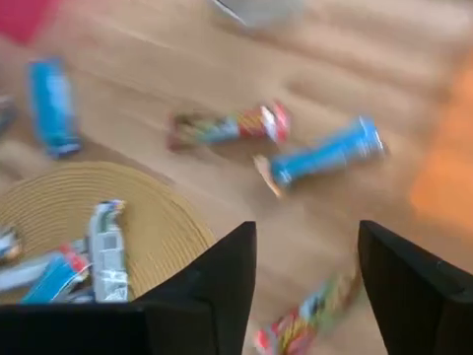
1. By how much, and which way, is the blue bar at 326,156 off to the side of the gripper in cm?
Right by 3.6 centimetres.
2. What forward distance along the tool axis separates the fingertips from the blue bar at 326,156 in cm?
19.5 centimetres.
3. remaining end effector advance to the multicoloured bar at 302,318 in cm?
13.2 centimetres.
